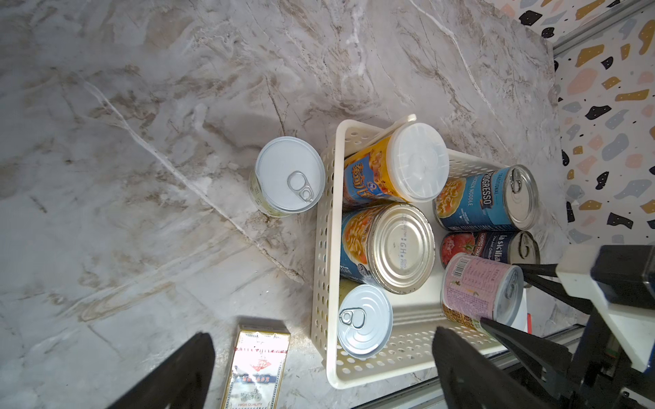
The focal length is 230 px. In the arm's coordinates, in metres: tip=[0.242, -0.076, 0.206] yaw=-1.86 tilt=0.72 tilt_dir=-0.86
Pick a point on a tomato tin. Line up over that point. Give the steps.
Tomato tin: at (496, 246)
Spot straight below the gripper: (253, 278)
Error right in the picture ≈ 0.312 m
Error up in the picture ≈ 0.031 m
Picture right, in the arm's axes = (cos(yaw), sin(yaw)) = (cos(-1.86), sin(-1.86)) = (-0.285, -0.958)
Picture up, in the arm's axes = (-sin(yaw), cos(yaw)) = (0.958, -0.285)
Move = error right × picture right + error up × picture up = 0.312 × (-0.285, -0.958) + 0.031 × (0.958, -0.285) = (-0.059, -0.308) m
New position = tip + move = (0.242, -0.076) + (-0.059, -0.308) = (0.183, -0.384) m
Length of the move = √((-0.059)² + (-0.308)²) = 0.314 m
Lined up to begin with (within 0.02 m)? 0.314 ≥ 0.02, so no
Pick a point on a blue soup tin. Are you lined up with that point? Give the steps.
Blue soup tin: at (485, 198)
Spot straight below the gripper: (253, 278)
Error right in the picture ≈ 0.293 m
Error up in the picture ≈ 0.094 m
Picture right, in the arm's axes = (cos(yaw), sin(yaw)) = (cos(-1.86), sin(-1.86)) = (-0.285, -0.958)
Picture up, in the arm's axes = (-sin(yaw), cos(yaw)) = (0.958, -0.285)
Move = error right × picture right + error up × picture up = 0.293 × (-0.285, -0.958) + 0.094 × (0.958, -0.285) = (0.007, -0.307) m
New position = tip + move = (0.242, -0.076) + (0.007, -0.307) = (0.249, -0.383) m
Length of the move = √(0.007² + (-0.307)²) = 0.307 m
Lined up (within 0.02 m)? 0.307 ≥ 0.02, so no
